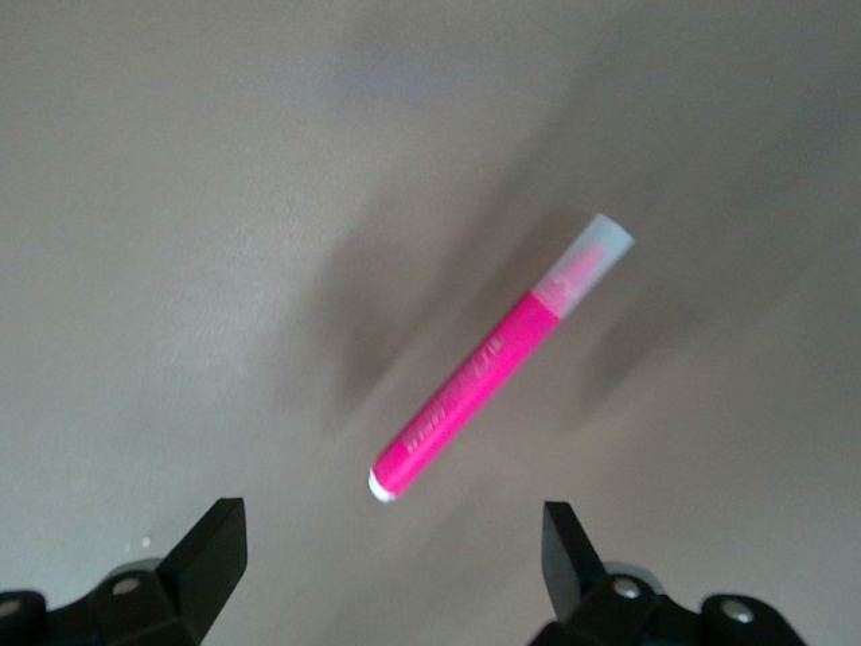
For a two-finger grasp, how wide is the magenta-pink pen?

1.6 cm

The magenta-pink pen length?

13.4 cm

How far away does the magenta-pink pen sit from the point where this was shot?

17.8 cm

